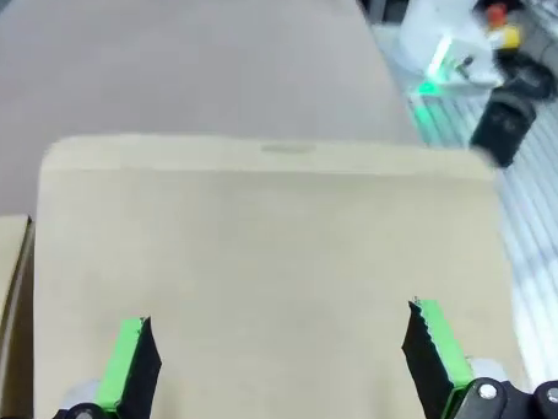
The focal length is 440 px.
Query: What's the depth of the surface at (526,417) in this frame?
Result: 8.4 centimeters
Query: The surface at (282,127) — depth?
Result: 45.0 centimeters
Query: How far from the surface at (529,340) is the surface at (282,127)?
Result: 39.0 centimeters
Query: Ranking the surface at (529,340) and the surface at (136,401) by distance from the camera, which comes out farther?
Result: The surface at (529,340)
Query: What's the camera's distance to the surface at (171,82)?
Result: 48.4 centimeters
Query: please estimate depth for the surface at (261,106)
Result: 46.7 centimeters
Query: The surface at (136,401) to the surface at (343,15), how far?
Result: 63.1 centimeters
